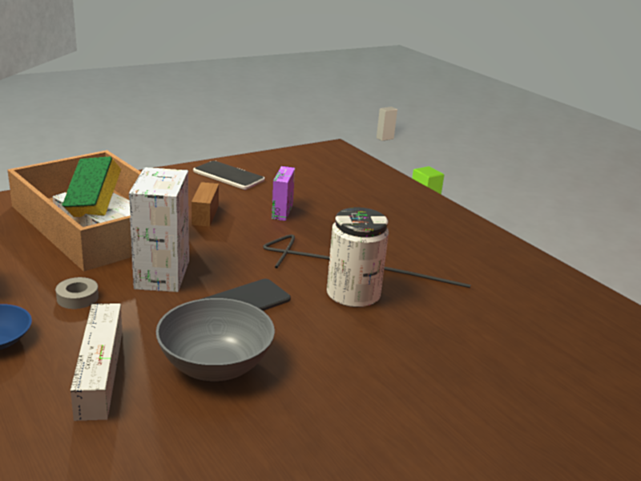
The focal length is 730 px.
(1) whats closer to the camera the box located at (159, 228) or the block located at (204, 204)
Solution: The box.
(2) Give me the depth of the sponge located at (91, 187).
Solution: 1282 mm.
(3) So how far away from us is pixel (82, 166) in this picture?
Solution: 1318 mm.
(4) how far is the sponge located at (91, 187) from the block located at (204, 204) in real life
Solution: 202 mm.
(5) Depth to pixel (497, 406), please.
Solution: 967 mm.
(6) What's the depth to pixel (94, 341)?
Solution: 951 mm.
